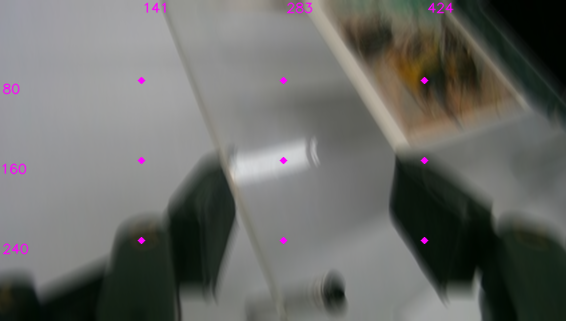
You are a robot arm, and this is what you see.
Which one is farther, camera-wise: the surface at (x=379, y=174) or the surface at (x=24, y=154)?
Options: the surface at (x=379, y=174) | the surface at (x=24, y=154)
the surface at (x=379, y=174)
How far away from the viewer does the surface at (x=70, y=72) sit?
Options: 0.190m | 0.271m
0.190m
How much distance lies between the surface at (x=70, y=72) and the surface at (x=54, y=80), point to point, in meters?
0.012m
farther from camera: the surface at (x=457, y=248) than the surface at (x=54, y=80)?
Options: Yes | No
No
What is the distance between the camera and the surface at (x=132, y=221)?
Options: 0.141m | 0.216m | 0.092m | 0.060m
0.141m
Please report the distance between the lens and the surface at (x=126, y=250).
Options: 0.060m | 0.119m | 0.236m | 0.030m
0.060m
